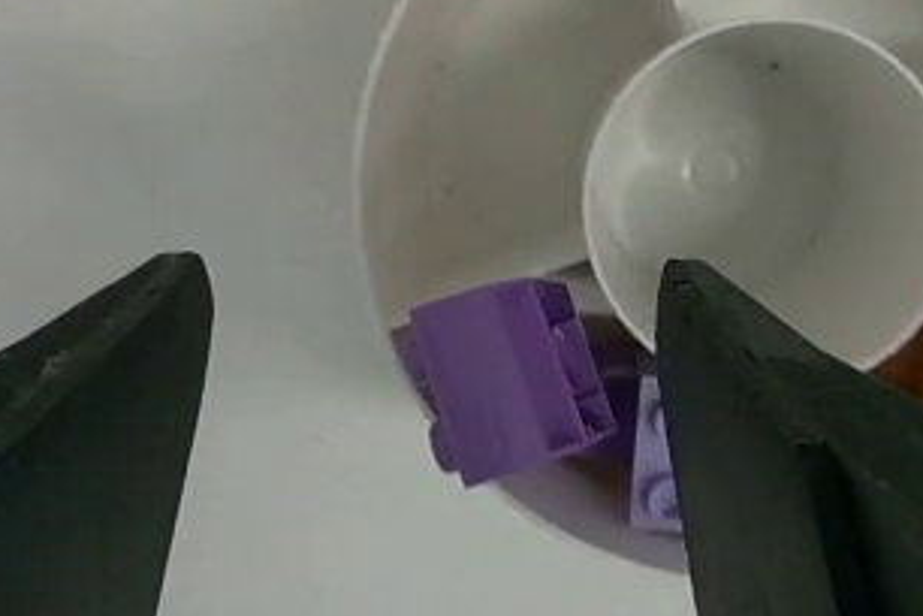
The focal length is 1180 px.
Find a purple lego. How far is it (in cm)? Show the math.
Position in the image: (502, 366)
Edge pixels: (476, 291), (534, 465)
Apparent size = sqrt((534 - 476)**2 + (465 - 291)**2) = 183 px
Physical size ~ 3.1 cm
Depth = focal length * physical size / apparent size = 1180 * 3.1 / 183 = 20.0 cm
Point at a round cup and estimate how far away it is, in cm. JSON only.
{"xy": [782, 155], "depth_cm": 28.1}
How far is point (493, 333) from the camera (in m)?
0.200
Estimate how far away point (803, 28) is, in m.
0.193
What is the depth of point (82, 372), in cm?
10.6
